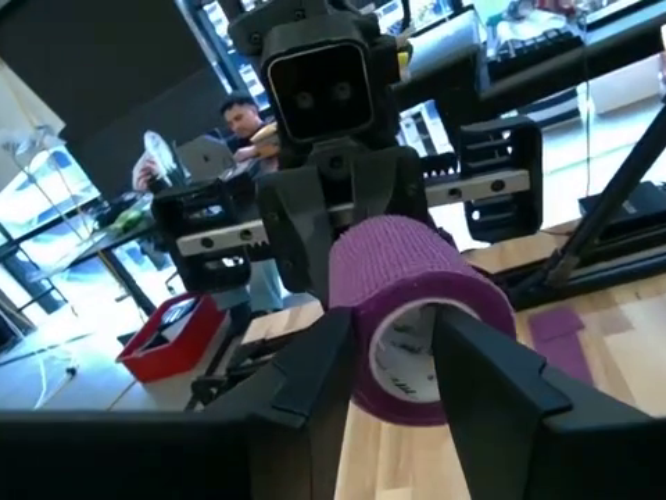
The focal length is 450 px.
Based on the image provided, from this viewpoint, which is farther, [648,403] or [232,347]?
[232,347]

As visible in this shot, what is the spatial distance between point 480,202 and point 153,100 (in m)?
3.432

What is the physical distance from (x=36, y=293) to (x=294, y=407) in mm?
4847

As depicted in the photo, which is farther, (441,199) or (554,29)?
(554,29)

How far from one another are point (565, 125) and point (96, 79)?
3.180 m

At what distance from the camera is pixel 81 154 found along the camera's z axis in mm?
3436

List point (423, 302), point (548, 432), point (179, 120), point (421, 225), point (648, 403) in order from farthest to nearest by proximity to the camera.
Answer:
point (179, 120) → point (648, 403) → point (421, 225) → point (423, 302) → point (548, 432)

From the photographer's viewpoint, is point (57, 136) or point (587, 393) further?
point (57, 136)

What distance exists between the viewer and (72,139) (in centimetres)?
339.6

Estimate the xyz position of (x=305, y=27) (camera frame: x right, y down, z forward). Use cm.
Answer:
(-1.3, -10.4, 21.0)

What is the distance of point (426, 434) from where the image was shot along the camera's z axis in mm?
491

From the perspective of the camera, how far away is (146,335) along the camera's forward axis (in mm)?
2647

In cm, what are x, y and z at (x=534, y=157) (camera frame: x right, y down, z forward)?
(9.6, -4.4, 21.2)

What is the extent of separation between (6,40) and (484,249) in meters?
3.739

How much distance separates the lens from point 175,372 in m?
2.463

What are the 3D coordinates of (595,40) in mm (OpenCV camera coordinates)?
(436, -346, 731)

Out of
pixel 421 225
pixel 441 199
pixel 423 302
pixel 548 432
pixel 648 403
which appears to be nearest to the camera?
pixel 548 432

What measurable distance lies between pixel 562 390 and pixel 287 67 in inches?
7.15

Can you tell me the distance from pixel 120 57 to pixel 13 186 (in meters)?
1.466

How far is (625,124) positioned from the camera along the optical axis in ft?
8.055

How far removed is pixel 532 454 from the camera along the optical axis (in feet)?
0.194

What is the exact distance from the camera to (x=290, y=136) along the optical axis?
22.3 centimetres

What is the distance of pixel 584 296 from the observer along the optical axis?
55.0 cm
